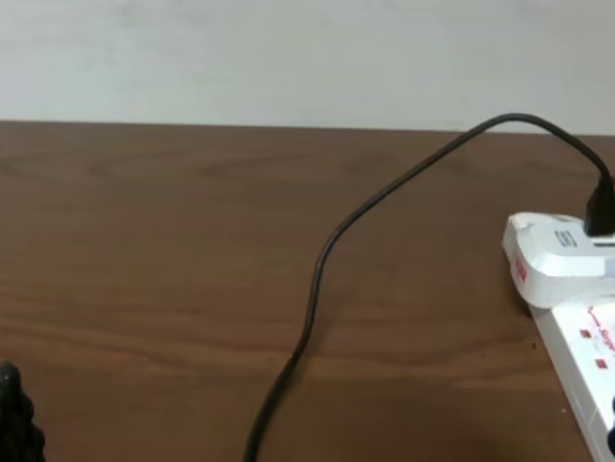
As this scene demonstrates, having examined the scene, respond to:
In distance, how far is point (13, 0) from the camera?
56.6cm

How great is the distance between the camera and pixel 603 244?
33.1cm

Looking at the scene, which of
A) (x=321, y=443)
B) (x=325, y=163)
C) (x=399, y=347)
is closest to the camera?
(x=321, y=443)

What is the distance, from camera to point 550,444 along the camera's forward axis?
0.29 m

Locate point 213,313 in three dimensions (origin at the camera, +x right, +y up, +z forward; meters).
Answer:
(-0.060, -0.052, 0.378)

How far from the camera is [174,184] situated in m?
0.53

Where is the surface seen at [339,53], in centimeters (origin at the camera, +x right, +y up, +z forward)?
(3.3, 17.8, 58.2)

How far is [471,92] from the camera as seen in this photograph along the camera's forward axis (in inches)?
23.56

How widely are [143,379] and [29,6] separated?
425 mm

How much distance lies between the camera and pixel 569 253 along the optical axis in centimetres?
32.4

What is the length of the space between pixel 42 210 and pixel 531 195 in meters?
0.41

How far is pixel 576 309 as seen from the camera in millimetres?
332

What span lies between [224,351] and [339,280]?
0.10 meters

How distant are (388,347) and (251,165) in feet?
0.88

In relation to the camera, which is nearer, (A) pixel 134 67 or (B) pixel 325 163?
(B) pixel 325 163

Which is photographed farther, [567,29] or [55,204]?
[567,29]

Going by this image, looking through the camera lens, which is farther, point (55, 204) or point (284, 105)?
point (284, 105)

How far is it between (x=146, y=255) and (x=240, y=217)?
0.08 meters

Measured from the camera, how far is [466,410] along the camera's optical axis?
30.6 cm

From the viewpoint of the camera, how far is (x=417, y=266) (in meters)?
0.41

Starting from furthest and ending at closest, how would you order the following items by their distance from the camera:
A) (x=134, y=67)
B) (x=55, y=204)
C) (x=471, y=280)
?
(x=134, y=67) > (x=55, y=204) > (x=471, y=280)

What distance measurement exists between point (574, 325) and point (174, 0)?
0.46m

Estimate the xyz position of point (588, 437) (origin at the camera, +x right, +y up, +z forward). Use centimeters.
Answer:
(13.8, -10.1, 28.5)
